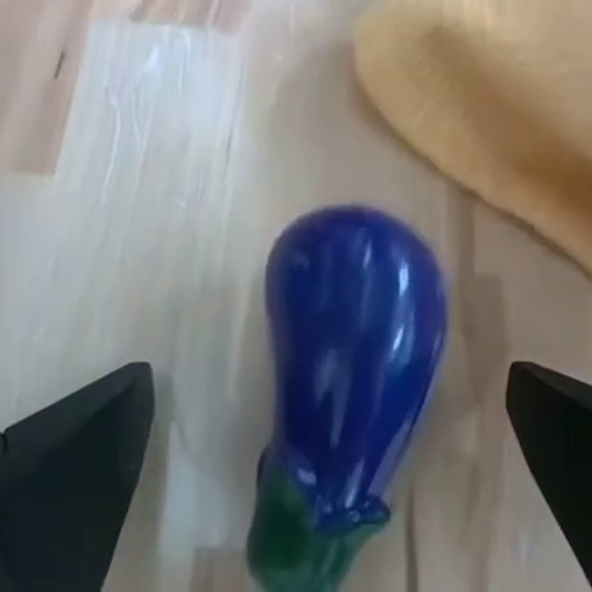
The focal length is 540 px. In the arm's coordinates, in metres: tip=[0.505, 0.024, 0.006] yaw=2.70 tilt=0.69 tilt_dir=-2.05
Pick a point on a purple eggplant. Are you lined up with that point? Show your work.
Purple eggplant: pixel (351, 365)
Spot straight below the gripper: (346, 385)
Gap right in the image ≈ -0.002 m
Gap up in the image ≈ 0.001 m
Image right, in the arm's axes = (cos(yaw), sin(yaw)) = (cos(2.70), sin(2.70)) = (-0.904, 0.427)
Image up, in the arm's axes = (-sin(yaw), cos(yaw)) = (-0.427, -0.904)
Move = gap right × image right + gap up × image up = -0.002 × (-0.904, 0.427) + 0.001 × (-0.427, -0.904) = (0.001, -0.002) m
Target = tip + move = (0.505, 0.024) + (0.001, -0.002) = (0.506, 0.022) m
Distance to move = √(0.001² + (-0.002)²) = 0.002 m
Lined up (within 0.02 m)? 0.002 < 0.02, so yes
